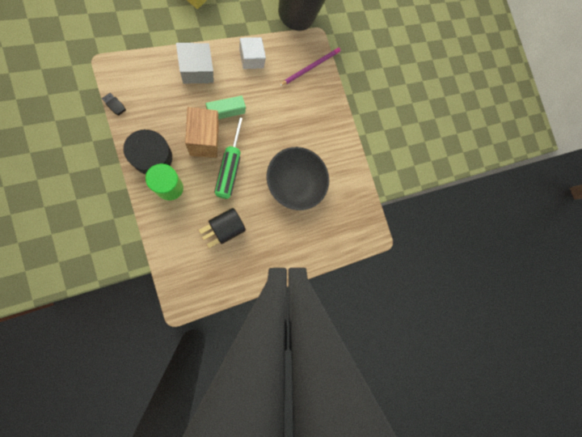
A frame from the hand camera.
How far should I advance the hand so its fingertips are level with the block at (202, 132)? 10.2 in.
Give me the side offset to point (200, 171), measured from the fingertips. Left: 4.8 in.
Is the block at (228, 107) sitting left or right of the fingertips? Left.
from the fingertips, is the cylinder under 20 in away
(yes/no) Yes.
how far to the screwdriver from gripper tips in each direction Left: 3.1 in, up: 0.2 in, forward: 10.7 in.
In the hand cam, gripper up or down to aim squarely at the cap? Up.
